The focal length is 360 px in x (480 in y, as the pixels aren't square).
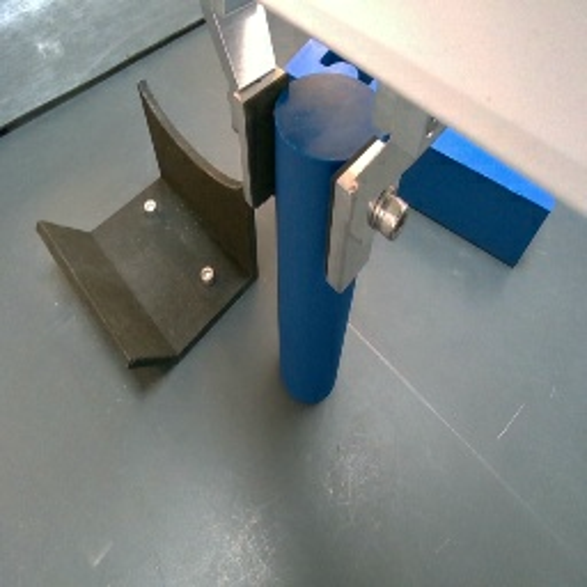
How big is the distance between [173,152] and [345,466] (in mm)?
209

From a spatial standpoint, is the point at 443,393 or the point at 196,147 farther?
the point at 196,147

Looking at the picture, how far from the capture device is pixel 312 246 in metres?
0.142

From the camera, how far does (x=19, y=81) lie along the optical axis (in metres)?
0.353

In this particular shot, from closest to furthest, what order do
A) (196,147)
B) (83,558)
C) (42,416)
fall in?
(83,558) → (42,416) → (196,147)

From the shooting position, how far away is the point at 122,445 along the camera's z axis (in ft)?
0.733

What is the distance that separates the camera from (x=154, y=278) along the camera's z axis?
27.0cm

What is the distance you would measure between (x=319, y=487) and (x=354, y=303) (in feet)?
0.340

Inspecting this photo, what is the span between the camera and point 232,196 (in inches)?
9.17

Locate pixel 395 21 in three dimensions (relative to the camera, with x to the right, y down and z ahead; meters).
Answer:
(0.021, -0.039, 0.068)

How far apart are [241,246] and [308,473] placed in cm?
12.4

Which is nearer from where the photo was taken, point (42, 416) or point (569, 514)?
point (569, 514)

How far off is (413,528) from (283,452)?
0.083 metres

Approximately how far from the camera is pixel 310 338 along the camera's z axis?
0.604 feet

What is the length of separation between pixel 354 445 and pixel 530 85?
196 millimetres

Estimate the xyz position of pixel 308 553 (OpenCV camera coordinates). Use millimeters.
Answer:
(12, 110, 200)

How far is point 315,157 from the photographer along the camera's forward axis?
116 mm

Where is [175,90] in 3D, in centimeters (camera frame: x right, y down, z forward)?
(-12.1, -16.5, 38.5)

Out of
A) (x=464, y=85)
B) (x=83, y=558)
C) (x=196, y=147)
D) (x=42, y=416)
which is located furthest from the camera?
(x=196, y=147)

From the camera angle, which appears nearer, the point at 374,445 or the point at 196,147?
the point at 374,445

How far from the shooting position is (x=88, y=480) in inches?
8.44

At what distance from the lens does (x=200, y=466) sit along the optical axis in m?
0.219

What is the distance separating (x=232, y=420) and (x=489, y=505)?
161 millimetres
